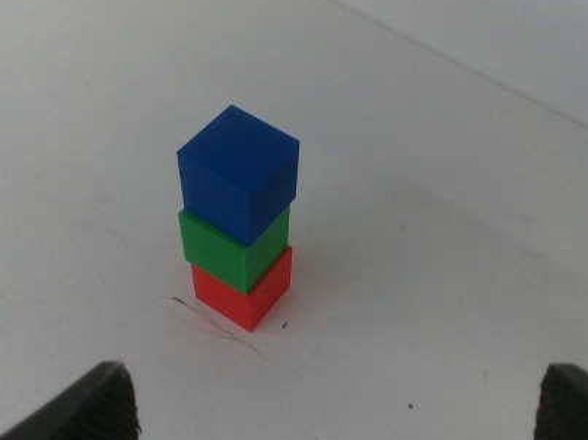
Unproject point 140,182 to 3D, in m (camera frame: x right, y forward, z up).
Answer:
(-0.127, 0.552, 0.031)

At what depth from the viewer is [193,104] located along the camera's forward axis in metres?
0.604

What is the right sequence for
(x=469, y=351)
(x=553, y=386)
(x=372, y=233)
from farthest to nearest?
(x=372, y=233)
(x=469, y=351)
(x=553, y=386)

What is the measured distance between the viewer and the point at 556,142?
60.3 cm

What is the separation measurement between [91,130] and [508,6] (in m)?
0.387

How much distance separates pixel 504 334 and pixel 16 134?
17.10 inches

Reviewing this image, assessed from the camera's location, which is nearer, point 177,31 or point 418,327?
point 418,327

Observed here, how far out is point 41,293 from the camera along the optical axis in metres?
0.490

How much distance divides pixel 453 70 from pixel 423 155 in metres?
0.121

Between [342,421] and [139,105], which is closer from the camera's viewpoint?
[342,421]

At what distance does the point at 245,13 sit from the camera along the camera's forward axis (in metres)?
0.687

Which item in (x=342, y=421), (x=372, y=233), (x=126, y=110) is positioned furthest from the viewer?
(x=126, y=110)

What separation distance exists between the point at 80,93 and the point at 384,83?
282mm

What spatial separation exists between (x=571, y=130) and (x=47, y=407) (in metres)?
0.607

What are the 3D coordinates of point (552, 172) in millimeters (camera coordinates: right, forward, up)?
(228, 583, 42)

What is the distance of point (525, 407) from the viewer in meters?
0.453

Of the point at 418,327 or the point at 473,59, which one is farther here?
the point at 473,59

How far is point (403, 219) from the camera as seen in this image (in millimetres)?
544

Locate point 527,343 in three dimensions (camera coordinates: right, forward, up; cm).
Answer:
(17.2, 48.3, -9.1)

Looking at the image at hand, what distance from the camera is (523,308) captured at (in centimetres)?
50.1

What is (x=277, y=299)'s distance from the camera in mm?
495

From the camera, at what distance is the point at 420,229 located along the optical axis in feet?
1.770

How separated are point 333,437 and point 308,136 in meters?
0.267
